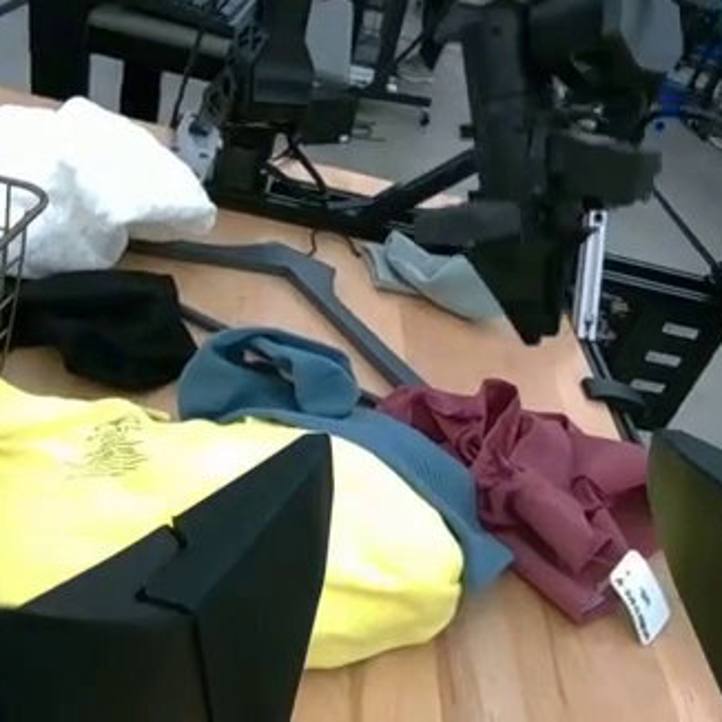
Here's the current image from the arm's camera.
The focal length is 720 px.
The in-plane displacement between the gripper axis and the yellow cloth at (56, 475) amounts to 8 in to the left and 5 in down.
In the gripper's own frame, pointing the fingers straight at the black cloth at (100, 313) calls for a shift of 9 in to the left and 4 in down.
